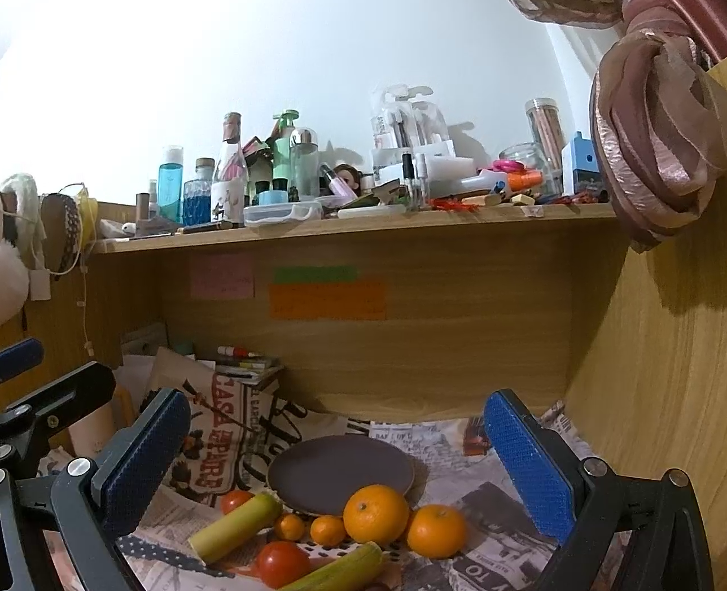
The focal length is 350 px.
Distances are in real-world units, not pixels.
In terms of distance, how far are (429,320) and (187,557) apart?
47.9cm

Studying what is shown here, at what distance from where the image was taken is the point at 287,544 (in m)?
0.252

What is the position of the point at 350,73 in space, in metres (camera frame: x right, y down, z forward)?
(-0.016, -0.410, 0.550)

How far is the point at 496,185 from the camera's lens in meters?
0.323

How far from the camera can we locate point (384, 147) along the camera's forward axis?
0.495 meters

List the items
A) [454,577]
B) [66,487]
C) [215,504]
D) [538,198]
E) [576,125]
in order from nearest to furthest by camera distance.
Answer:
[66,487] < [454,577] < [538,198] < [215,504] < [576,125]

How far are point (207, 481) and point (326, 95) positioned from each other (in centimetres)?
66.8

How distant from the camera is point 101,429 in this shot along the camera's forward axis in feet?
1.288

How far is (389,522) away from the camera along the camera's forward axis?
28.1 centimetres

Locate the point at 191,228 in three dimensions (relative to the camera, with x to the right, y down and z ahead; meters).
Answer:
(-0.215, -0.085, 0.395)

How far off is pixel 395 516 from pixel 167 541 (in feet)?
0.801

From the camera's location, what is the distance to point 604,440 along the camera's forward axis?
1.119 feet

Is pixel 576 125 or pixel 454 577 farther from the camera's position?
pixel 576 125

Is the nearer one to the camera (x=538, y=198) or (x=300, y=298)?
(x=538, y=198)

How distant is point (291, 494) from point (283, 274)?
0.365 meters

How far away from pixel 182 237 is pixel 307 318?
272mm

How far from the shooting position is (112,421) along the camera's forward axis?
1.386ft

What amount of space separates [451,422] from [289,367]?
0.306 metres

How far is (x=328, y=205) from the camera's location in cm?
44.6

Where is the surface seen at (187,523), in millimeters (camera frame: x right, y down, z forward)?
(-198, 266, 301)

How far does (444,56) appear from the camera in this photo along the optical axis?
0.515 m

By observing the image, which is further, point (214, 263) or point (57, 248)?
point (214, 263)

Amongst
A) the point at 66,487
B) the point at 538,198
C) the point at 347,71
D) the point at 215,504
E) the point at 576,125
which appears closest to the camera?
the point at 66,487
